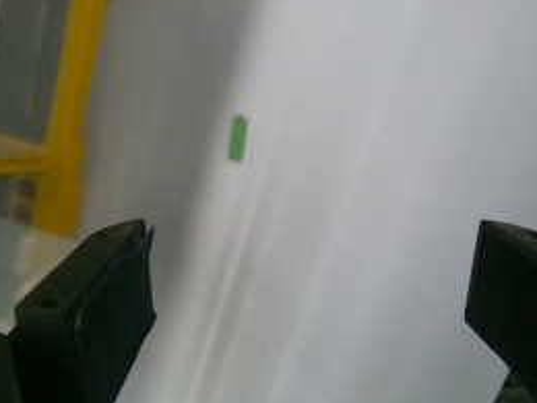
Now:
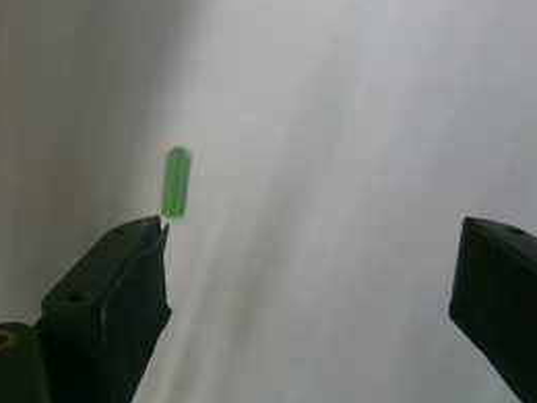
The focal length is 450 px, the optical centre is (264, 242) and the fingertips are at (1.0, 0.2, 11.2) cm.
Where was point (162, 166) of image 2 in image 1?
[229, 128]
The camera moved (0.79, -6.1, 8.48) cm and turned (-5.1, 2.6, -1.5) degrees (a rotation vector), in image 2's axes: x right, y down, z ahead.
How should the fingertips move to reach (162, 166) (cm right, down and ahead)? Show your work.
In image 1: (229, 128)
Lens distortion: small
Corrected for the turn = (229, 128) rotated by (5.1, -2.6, 1.5) degrees = (211, 82)
Shift in y = 82 − 166 = -84 px
Pixels from centre = 82 − 242 = -160 px
Depth = (focal length × move down − pixels from centre × move ahead) / shift = (450 × (-6.1) − (-160) × 8.48) / (-84) = (-2745 − (-1356.8)) / (-84) = -1388.2 / (-84) = 16.5 cm
Right of the camera = (x − centre x) × depth / focal length = (162 − 264) × 16.5 / 450 = -3.7 cm
Down from the camera = (y − centre y) × depth / focal length = (166 − 242) × 16.5 / 450 = -2.8 cm
From the fingertips = (right, down, depth) − fingertips = (-3.7, -2.8, 16.5) − (1.0, 0.2, 11.2) = (-4.7, -3.0, 5.3) cm
Between the fingers? no
